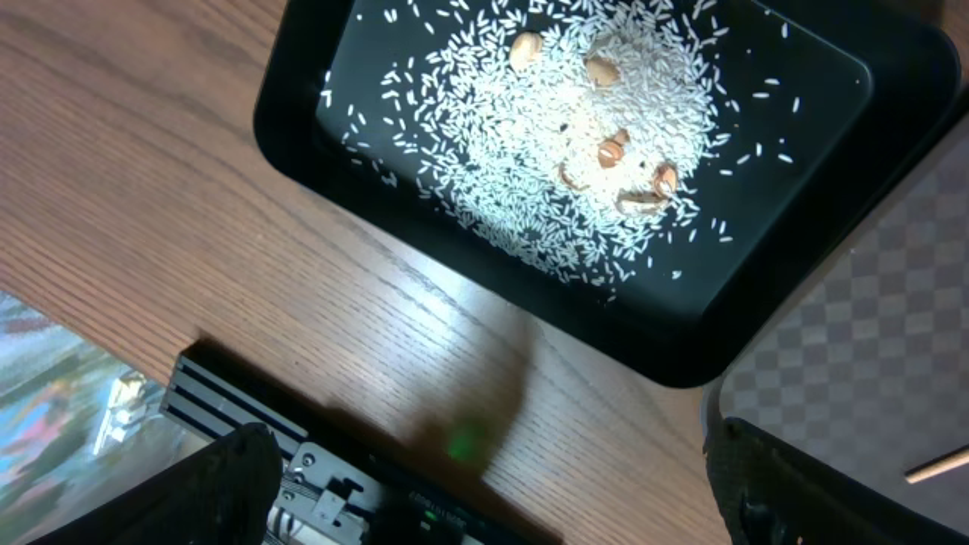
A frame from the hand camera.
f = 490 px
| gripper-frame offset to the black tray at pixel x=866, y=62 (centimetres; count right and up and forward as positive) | 17.3, 6.1, 17.2 |
